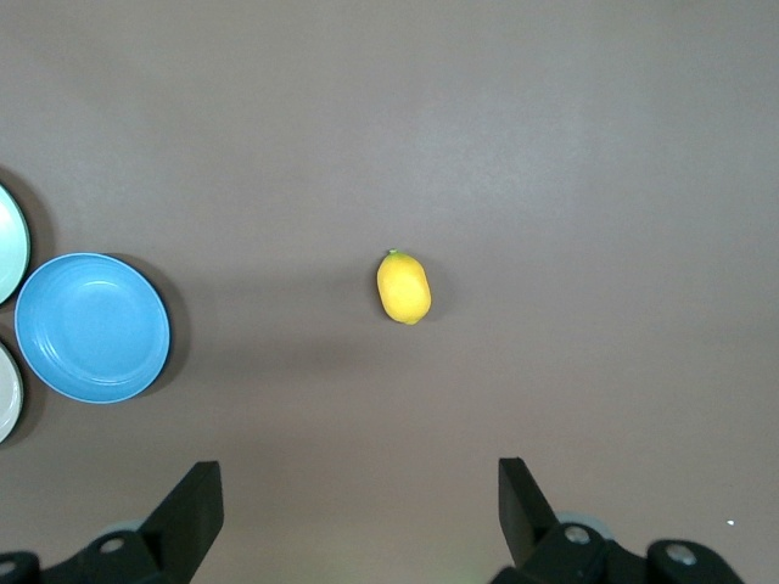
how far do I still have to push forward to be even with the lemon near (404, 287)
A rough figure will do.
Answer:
About 39 centimeters
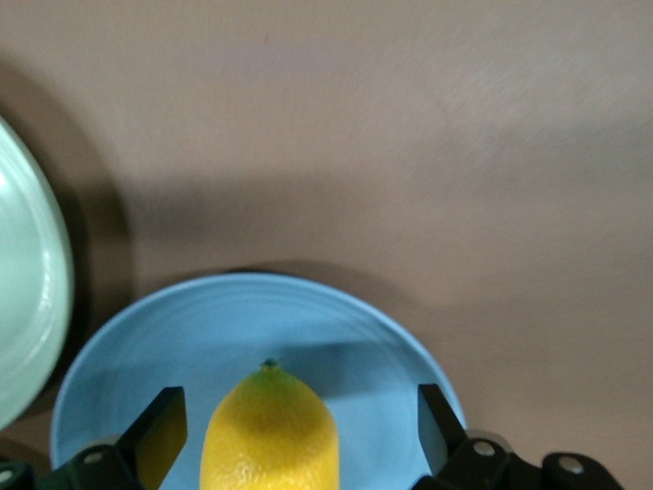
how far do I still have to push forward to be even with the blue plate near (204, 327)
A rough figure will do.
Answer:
About 3 centimeters
